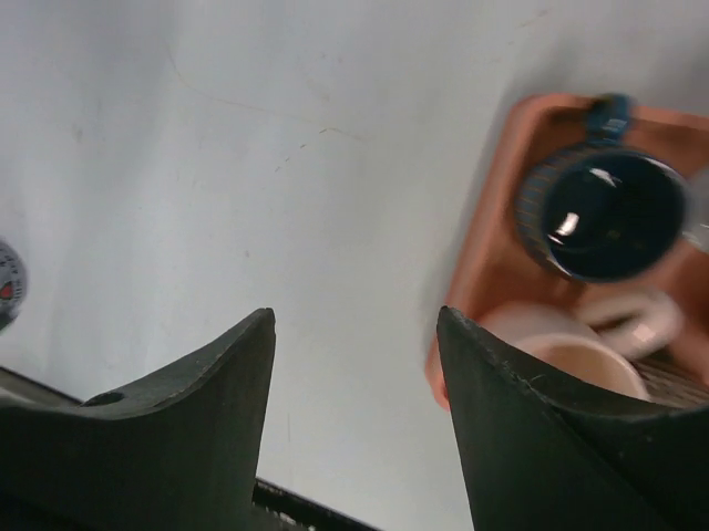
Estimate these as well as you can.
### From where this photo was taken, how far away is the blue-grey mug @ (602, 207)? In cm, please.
27.6 cm.

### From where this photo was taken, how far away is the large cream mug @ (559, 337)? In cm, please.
21.9 cm.

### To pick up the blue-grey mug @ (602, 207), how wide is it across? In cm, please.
8.1 cm.

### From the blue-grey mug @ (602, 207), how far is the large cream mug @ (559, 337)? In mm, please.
108 mm.

